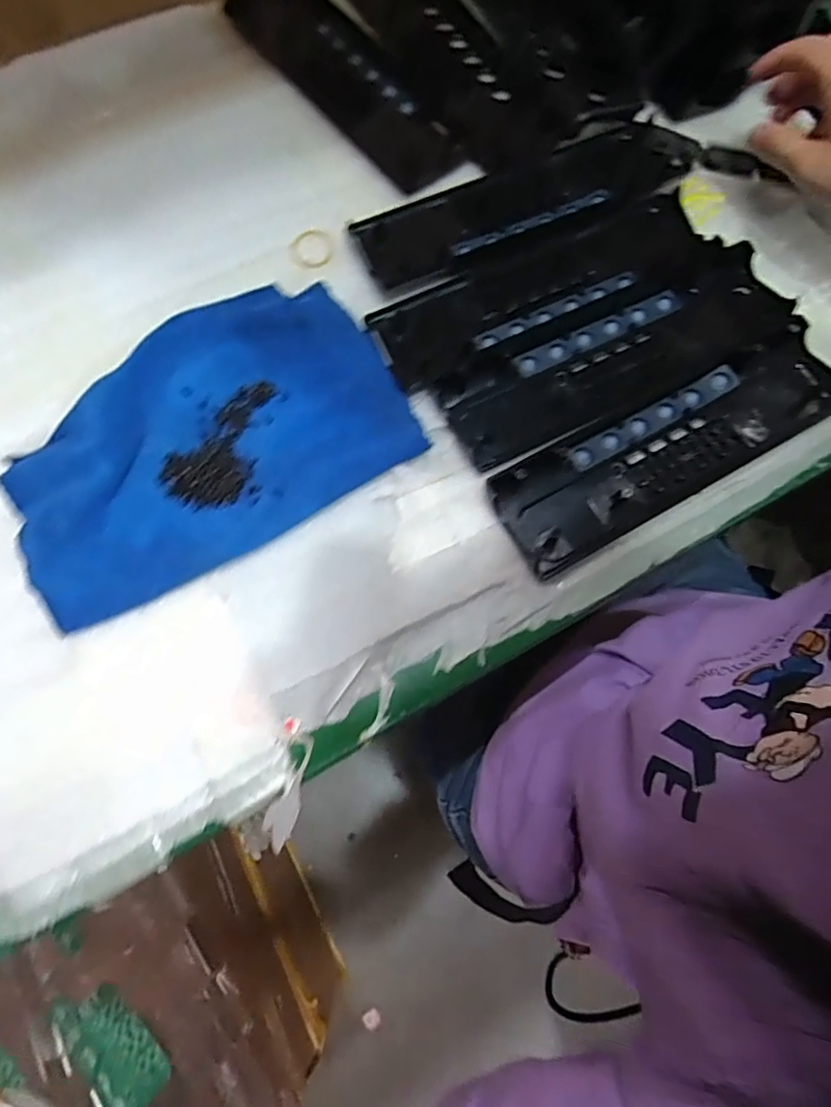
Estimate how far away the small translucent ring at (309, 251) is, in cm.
43.6
